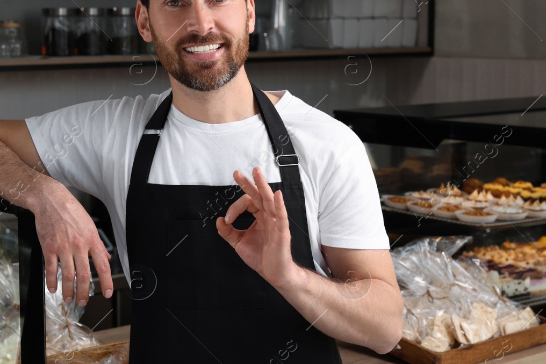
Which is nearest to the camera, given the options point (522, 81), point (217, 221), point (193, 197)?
point (217, 221)

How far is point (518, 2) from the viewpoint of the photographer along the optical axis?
418 cm

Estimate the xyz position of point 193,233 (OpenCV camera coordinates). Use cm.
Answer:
(-14, 9, 143)

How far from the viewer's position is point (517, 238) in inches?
90.0

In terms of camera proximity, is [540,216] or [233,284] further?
[540,216]

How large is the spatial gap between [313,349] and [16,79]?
2.65 m

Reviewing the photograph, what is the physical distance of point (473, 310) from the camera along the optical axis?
6.56 feet

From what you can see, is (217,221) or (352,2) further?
(352,2)

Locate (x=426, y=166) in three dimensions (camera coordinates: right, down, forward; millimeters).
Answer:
(470, -47, 2484)

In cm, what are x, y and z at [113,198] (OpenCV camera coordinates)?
(-31, 3, 154)

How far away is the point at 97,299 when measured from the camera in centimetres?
312

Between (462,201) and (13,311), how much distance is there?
1522 mm

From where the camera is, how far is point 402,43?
15.3ft

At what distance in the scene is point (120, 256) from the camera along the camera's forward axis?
5.04 feet

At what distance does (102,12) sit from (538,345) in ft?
7.86

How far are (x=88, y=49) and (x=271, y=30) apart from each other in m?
1.07

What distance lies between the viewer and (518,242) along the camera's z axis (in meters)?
2.29

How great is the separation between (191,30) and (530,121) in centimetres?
122

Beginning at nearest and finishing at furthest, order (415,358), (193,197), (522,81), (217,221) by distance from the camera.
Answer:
(217,221) < (193,197) < (415,358) < (522,81)

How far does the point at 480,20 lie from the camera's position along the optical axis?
14.5 feet

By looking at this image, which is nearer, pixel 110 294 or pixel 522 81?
pixel 110 294

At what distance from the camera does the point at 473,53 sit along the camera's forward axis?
448 cm

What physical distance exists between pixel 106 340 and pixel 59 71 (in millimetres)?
2118
